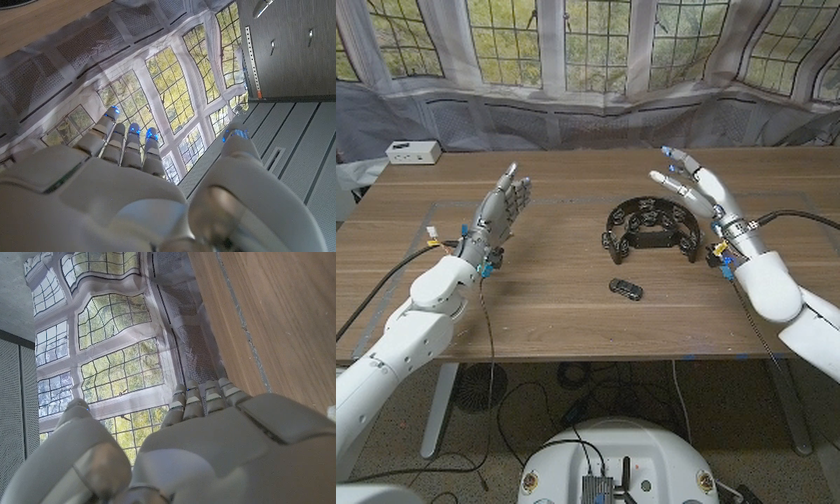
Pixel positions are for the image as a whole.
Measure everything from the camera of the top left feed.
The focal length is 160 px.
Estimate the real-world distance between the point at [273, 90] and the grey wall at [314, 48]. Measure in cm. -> About 54.7 centimeters apart.
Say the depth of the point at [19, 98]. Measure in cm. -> It's 41.7 centimeters away.
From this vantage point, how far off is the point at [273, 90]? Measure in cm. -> About 215.7 centimeters.
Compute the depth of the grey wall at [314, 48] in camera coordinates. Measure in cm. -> Roughly 167.5 centimeters from the viewpoint.
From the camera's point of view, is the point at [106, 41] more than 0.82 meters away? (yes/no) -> no
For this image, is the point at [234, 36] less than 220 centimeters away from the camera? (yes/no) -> yes
